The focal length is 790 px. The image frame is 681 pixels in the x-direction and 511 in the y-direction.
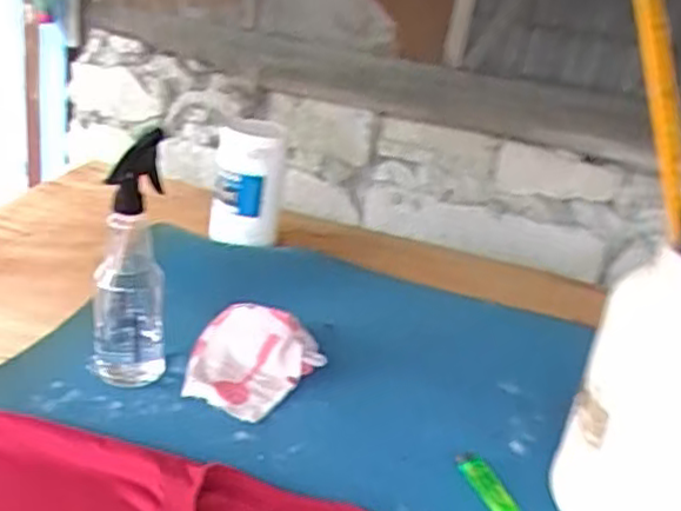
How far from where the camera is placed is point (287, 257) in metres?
1.033

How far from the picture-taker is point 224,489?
25.94 inches

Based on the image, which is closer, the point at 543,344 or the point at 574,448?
the point at 574,448

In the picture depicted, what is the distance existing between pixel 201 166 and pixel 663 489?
0.990m

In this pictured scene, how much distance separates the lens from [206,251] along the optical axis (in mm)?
1003

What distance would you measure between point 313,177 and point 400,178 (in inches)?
5.89

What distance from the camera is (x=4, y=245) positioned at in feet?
3.306

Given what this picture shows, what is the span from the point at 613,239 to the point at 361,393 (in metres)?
0.598

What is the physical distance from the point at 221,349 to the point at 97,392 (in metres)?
0.135

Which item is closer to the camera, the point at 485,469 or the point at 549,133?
the point at 485,469

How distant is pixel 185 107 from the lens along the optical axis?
1406 mm

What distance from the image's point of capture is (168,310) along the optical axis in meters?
0.997

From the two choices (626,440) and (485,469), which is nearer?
(626,440)

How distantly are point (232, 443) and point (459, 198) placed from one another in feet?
2.342

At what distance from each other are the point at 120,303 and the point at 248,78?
2.280 ft

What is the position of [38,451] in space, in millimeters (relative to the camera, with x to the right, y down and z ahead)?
(-260, 169, 664)

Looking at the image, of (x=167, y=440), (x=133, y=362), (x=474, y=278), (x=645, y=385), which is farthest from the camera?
(x=474, y=278)

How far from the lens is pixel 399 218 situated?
136.9cm

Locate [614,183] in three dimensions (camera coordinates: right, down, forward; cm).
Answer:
(42.9, -11.3, 125.9)

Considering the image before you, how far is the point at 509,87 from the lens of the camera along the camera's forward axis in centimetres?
134.2

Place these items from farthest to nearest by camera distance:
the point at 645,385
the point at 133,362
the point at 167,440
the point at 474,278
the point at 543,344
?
1. the point at 474,278
2. the point at 543,344
3. the point at 133,362
4. the point at 167,440
5. the point at 645,385

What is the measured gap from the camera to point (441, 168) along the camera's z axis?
130.1 centimetres

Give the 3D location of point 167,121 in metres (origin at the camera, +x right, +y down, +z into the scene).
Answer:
(-0.325, -0.251, 1.464)
